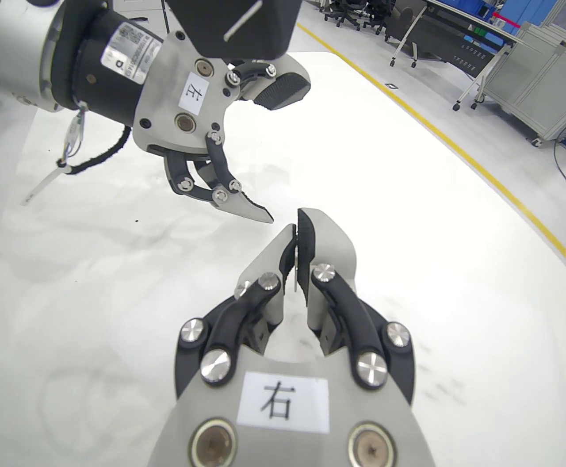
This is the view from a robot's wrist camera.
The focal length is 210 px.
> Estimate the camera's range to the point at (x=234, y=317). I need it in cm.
7.4 cm.
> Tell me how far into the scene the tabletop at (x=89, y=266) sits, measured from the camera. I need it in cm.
18.3 cm.
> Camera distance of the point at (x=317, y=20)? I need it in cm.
342.8 cm.
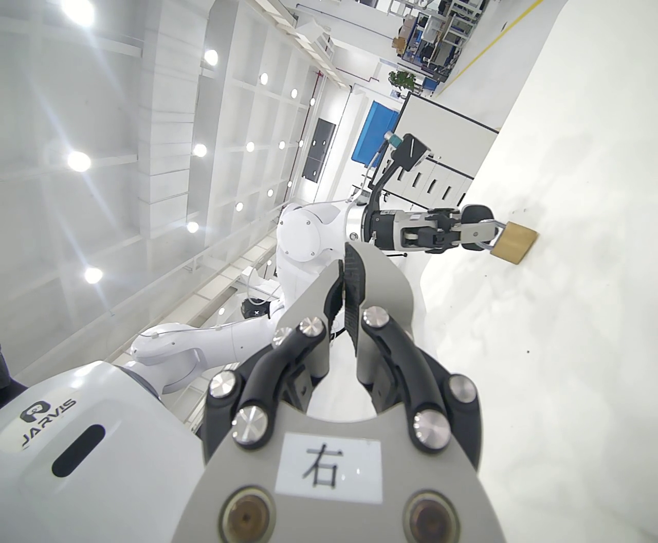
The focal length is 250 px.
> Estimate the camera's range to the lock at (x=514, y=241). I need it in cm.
27.8 cm.
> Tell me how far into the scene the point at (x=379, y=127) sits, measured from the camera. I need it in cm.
193.5 cm.
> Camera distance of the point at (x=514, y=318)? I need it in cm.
25.6 cm.
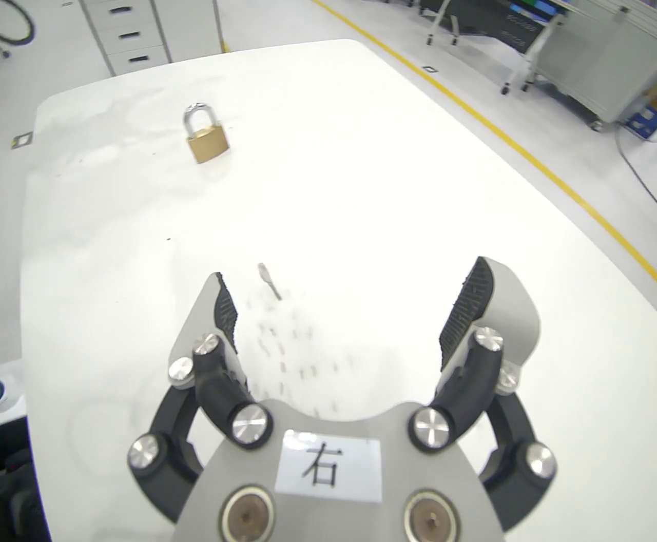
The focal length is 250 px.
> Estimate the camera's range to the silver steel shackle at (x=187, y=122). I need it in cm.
29.6 cm.
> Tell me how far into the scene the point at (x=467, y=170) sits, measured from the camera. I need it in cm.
33.0 cm.
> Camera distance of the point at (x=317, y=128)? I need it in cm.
35.0 cm.
